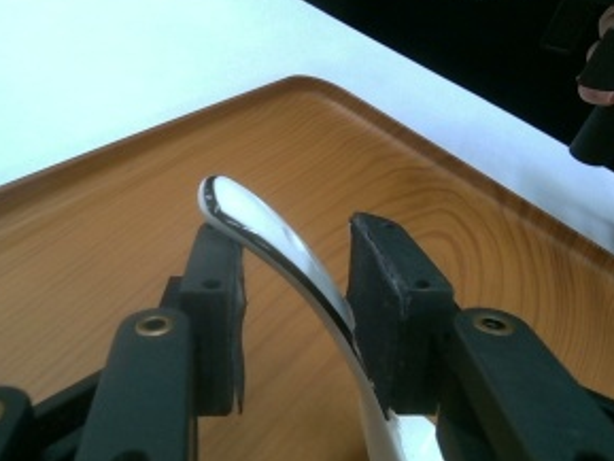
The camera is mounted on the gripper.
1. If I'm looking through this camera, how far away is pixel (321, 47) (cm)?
approximately 43.5 cm
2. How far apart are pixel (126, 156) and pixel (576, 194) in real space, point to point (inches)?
approximately 14.4 in
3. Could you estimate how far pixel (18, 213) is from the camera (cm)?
approximately 16.0 cm
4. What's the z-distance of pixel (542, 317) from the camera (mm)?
approximately 250 mm
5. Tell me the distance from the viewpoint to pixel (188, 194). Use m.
approximately 0.207 m
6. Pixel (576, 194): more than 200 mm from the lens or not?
yes
